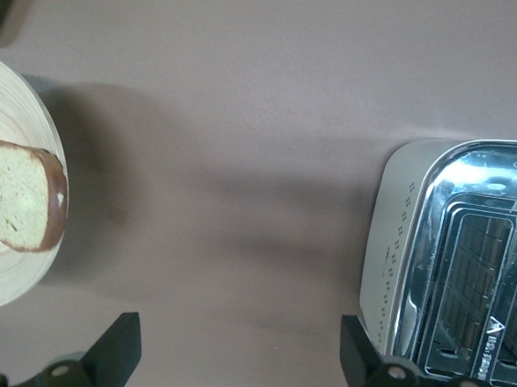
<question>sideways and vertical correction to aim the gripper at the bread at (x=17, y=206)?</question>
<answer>25.8 centimeters to the left, 2.8 centimeters up</answer>
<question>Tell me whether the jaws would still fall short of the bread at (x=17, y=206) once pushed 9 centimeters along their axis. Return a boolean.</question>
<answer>true</answer>
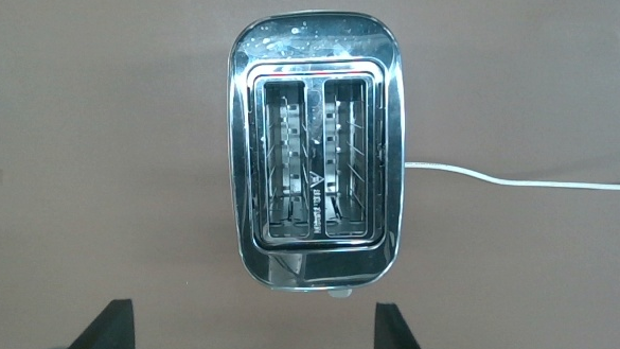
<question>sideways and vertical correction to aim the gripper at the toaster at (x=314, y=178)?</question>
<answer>3.8 centimeters to the right, 2.2 centimeters up</answer>
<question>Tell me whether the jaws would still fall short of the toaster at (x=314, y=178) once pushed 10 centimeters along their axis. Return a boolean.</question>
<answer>true</answer>
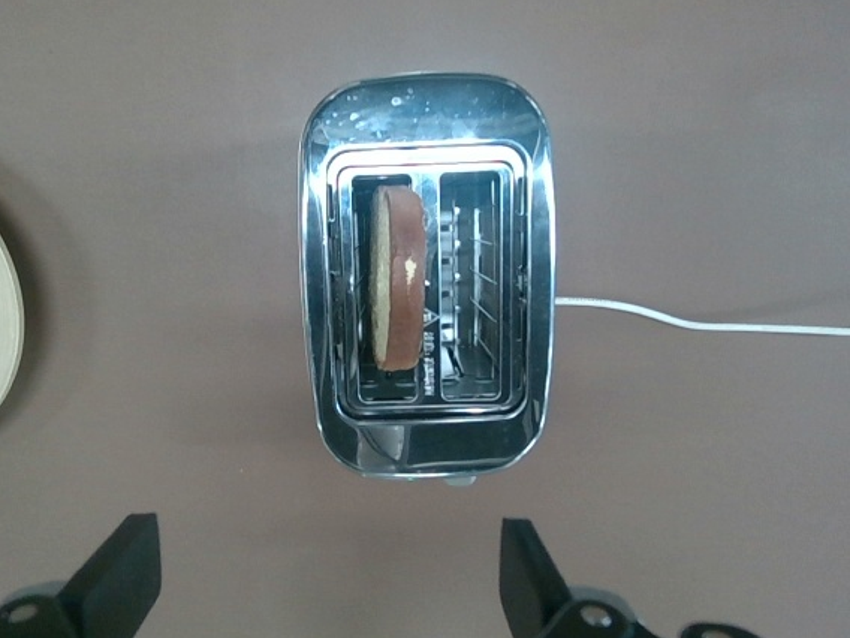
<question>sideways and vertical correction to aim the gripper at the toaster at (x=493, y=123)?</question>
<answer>8.1 centimeters to the right, 15.2 centimeters up</answer>
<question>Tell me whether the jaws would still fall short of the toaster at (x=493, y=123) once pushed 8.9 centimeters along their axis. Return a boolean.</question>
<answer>true</answer>
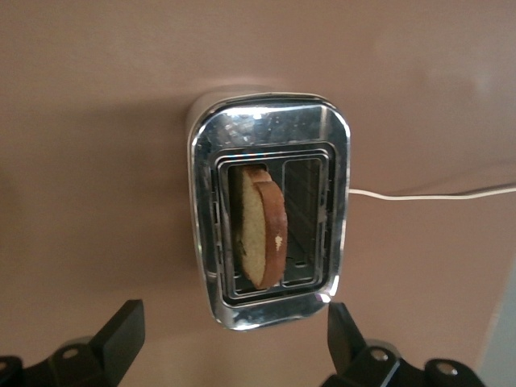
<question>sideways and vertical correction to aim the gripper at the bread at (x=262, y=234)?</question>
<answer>1.4 centimeters to the right, 1.7 centimeters up</answer>
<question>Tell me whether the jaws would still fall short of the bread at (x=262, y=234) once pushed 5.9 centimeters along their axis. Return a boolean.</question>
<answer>true</answer>
